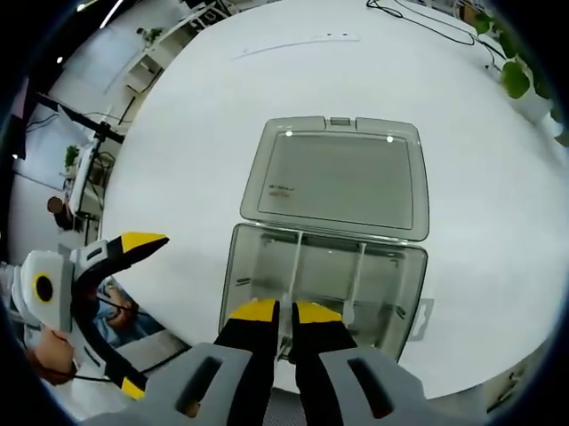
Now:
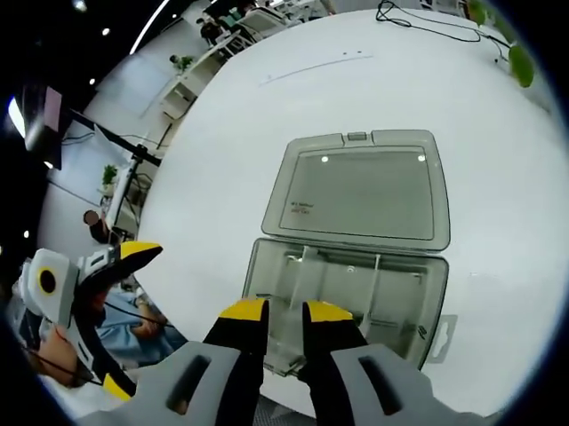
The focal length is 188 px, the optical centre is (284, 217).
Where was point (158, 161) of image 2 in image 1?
[121, 137]
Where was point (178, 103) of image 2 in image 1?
[142, 76]
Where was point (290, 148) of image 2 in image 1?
[268, 128]
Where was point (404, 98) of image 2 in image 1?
[387, 87]
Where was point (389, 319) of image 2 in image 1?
[368, 300]
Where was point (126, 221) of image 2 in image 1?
[90, 203]
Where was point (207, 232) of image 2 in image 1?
[177, 214]
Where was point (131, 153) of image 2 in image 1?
[93, 132]
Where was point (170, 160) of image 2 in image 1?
[136, 137]
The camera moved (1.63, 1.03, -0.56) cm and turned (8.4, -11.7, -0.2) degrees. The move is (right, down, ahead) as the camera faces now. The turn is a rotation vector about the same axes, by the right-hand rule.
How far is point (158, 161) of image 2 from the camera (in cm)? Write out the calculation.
In image 1: (121, 137)
Lens distortion: too large to triangulate
Depth by eye: about 74.5 cm
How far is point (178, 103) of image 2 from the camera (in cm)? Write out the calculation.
In image 1: (142, 76)
Lens distortion: too large to triangulate
Depth by eye: about 343.9 cm
